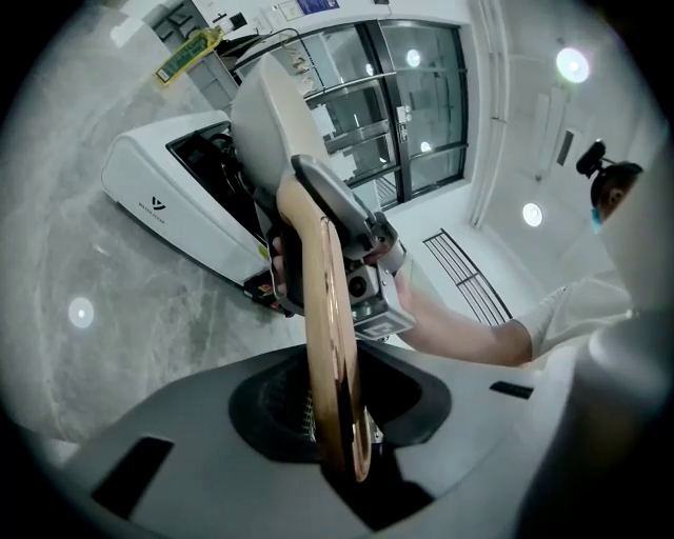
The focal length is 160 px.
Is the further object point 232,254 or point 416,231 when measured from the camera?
point 416,231

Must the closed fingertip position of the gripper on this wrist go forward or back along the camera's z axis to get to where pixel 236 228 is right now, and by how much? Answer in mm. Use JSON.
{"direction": "forward", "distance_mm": 43}

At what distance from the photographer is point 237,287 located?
8.59 inches

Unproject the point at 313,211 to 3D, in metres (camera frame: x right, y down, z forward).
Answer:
(-0.013, -0.033, 0.086)

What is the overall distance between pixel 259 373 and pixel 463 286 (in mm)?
4225

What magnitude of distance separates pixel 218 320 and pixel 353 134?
2957 mm

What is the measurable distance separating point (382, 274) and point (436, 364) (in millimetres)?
91

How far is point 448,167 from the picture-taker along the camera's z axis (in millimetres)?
2994

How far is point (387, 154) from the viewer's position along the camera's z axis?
8.093ft

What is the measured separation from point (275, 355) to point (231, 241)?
129 mm

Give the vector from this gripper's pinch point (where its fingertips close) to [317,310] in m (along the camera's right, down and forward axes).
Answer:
(-0.019, -0.029, -0.019)

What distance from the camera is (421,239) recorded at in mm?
4027

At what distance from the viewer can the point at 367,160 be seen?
98.35 inches

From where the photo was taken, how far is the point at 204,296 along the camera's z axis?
157mm

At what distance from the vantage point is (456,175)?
317.2cm

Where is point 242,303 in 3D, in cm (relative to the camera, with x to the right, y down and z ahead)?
(-14.1, 5.3, 21.6)

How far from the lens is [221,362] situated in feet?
0.46

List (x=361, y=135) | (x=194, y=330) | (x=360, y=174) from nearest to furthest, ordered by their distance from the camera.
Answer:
(x=194, y=330)
(x=361, y=135)
(x=360, y=174)

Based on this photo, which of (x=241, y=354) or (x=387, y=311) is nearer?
(x=387, y=311)

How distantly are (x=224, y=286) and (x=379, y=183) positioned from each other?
3.50 meters

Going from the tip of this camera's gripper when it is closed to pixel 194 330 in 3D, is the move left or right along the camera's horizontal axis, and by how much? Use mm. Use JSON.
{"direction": "left", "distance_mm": 156}

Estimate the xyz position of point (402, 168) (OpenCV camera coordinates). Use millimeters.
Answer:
(1302, -1966, 2703)

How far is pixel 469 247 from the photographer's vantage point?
338.1cm

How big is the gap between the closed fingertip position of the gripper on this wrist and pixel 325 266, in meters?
0.06

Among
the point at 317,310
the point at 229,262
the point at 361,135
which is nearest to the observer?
the point at 317,310

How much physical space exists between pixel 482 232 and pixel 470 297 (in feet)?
6.58

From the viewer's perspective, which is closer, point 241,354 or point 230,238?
point 230,238
